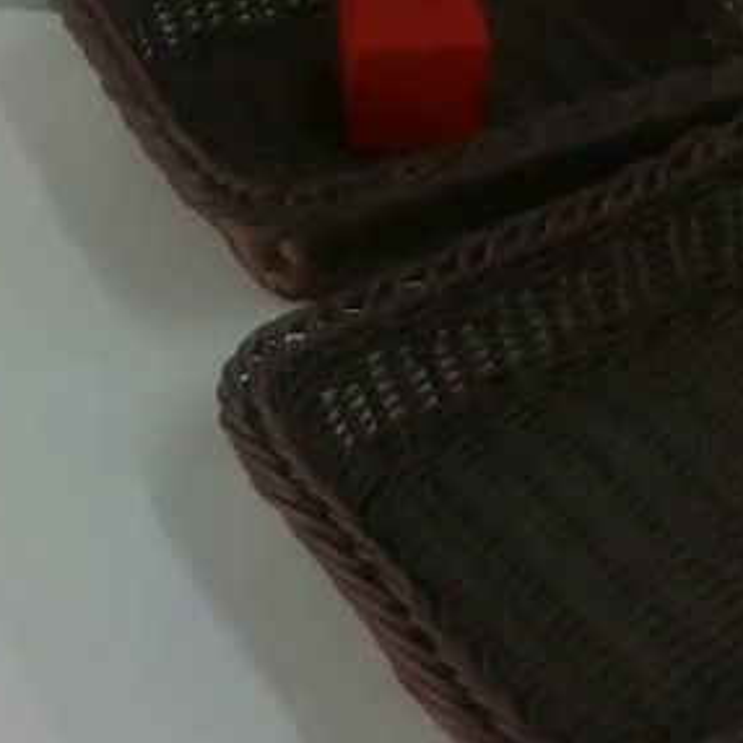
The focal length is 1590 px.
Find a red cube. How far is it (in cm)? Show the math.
Pixel: (414, 50)
Opposite edges: (341, 58), (489, 58)
Apparent size = 489 - 341 = 148 px
True size ≈ 5.3 cm
Distance from the camera = focal length · true size / apparent size = 1590 · 5.3 / 148 = 56.9 cm
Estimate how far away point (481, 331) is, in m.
0.52
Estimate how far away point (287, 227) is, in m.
0.51
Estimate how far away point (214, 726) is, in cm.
46.5
